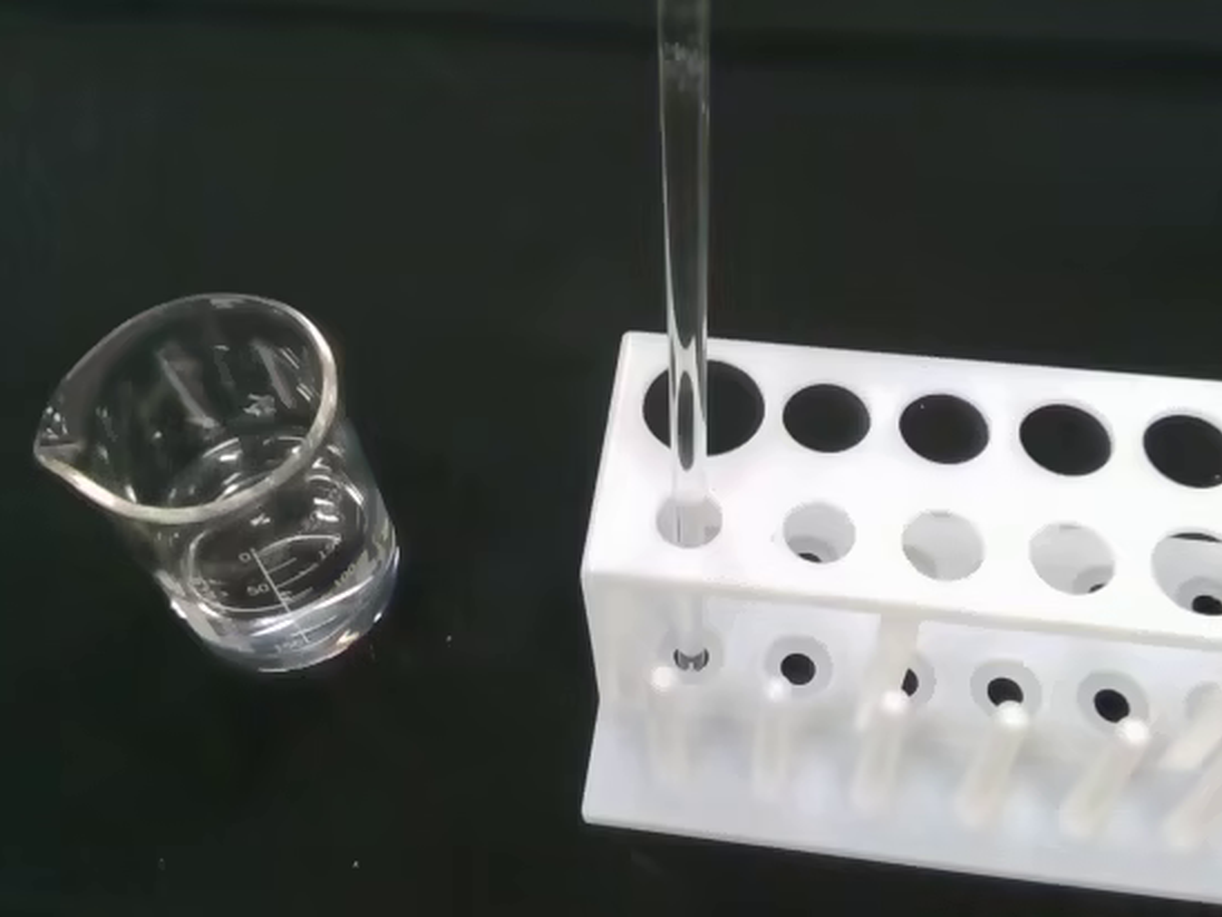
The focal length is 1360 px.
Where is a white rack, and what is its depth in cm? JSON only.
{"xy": [966, 607], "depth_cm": 30.2}
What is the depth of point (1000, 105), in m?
0.518
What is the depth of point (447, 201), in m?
0.499
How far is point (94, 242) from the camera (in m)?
0.493
